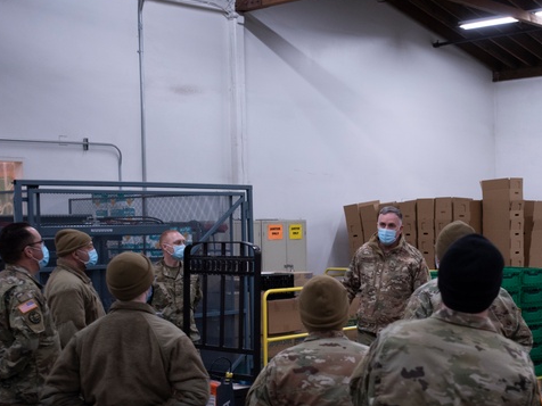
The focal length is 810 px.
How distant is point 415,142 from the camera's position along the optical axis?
43.8 feet

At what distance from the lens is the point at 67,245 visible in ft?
15.9

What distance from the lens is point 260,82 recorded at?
37.2ft

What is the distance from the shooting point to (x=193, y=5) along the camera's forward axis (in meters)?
10.7

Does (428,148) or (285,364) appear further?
(428,148)

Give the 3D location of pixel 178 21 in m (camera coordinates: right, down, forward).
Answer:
(-1.11, -2.24, 10.54)

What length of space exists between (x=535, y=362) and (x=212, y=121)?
508cm

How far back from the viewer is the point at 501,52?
558 inches

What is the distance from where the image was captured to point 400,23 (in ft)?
43.6

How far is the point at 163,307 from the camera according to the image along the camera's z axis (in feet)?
21.8

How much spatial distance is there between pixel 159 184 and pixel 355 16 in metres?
6.15

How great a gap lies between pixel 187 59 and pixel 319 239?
10.3 ft

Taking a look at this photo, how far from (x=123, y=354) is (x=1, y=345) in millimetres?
1522

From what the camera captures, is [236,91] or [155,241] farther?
[236,91]

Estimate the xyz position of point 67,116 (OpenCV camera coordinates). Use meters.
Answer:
(-2.22, -0.94, 9.54)

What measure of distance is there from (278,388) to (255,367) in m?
2.29

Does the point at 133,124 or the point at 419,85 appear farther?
the point at 419,85

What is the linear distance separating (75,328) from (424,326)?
3.09 m

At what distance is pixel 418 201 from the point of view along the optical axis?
11.3 meters

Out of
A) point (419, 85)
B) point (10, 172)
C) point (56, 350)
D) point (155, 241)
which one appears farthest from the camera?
point (419, 85)

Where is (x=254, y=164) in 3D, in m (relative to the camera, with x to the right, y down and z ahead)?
(-0.21, -0.51, 11.15)

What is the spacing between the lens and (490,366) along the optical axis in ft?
6.36

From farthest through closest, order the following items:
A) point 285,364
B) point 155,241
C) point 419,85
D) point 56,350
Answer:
1. point 419,85
2. point 155,241
3. point 56,350
4. point 285,364
